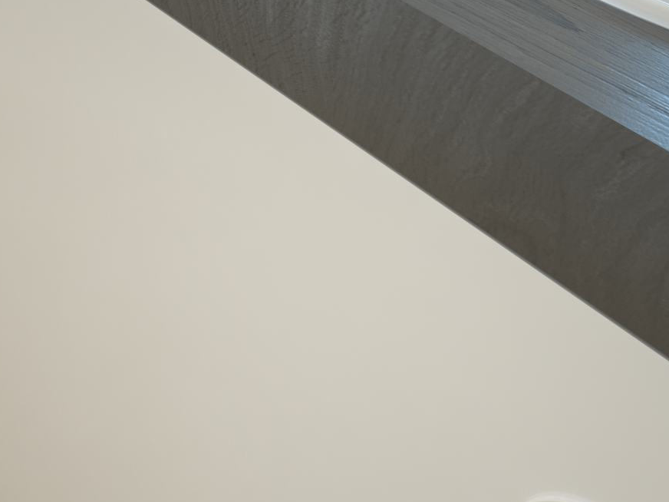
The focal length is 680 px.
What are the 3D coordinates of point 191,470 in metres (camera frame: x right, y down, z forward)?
(-0.07, 0.10, 0.32)

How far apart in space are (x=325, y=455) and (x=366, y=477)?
18mm

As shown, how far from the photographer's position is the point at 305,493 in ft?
0.87

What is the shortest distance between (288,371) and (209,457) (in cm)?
9

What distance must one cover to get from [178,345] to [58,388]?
146 mm

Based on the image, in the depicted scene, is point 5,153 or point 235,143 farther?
point 5,153

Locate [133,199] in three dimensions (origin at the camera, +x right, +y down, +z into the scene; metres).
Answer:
(-0.08, -0.02, 0.26)

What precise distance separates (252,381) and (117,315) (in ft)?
0.28

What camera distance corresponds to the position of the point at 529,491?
19 cm

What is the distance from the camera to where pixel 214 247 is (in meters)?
0.24

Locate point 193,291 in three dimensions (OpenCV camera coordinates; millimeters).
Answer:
(-53, 15, 259)

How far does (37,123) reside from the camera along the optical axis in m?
0.28

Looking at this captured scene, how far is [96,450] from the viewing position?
392mm

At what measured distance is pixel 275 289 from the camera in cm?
23

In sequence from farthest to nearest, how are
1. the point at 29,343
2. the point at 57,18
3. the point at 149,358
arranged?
the point at 29,343, the point at 149,358, the point at 57,18

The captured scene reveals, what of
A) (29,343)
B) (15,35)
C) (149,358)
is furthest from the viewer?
(29,343)

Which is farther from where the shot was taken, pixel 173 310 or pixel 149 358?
pixel 149 358

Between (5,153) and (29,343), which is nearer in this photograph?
(5,153)

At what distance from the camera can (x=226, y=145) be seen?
21 centimetres

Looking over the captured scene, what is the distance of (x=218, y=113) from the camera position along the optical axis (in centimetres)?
21

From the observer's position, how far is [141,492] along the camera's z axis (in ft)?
1.22

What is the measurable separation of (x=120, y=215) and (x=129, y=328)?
0.06 metres

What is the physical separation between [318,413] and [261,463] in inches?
2.1
